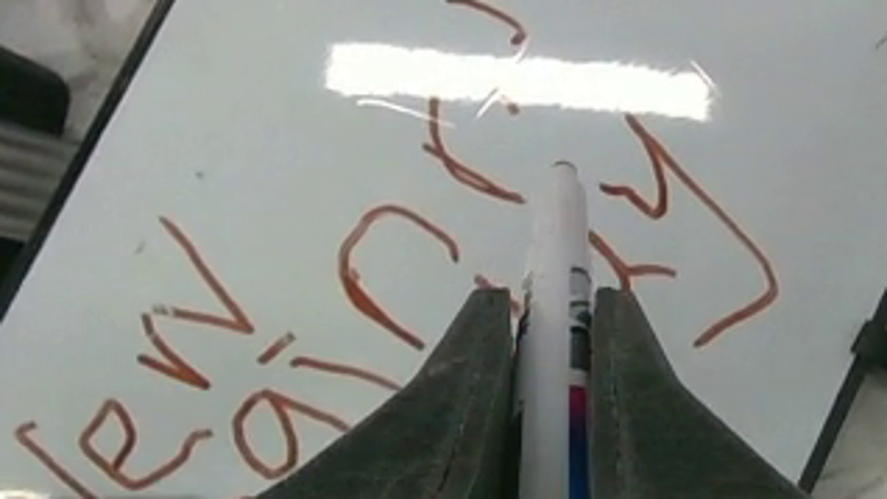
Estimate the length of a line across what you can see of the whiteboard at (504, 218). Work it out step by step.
Physical size ~ 29.6 cm
Endpoints: (137, 51), (855, 378)
Size in the image = sqrt((855 - 137)**2 + (378 - 51)**2) = 789 px
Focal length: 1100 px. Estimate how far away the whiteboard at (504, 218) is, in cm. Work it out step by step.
Distance = focal length * physical size / size in the image = 1100 * 29.6 / 789 = 41.3 cm
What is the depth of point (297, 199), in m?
0.405
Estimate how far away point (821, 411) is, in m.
0.400
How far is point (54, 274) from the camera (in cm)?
40.4
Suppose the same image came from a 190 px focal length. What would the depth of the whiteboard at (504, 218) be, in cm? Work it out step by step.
Distance = focal length * physical size / size in the image = 190 * 29.6 / 789 = 7.1 cm
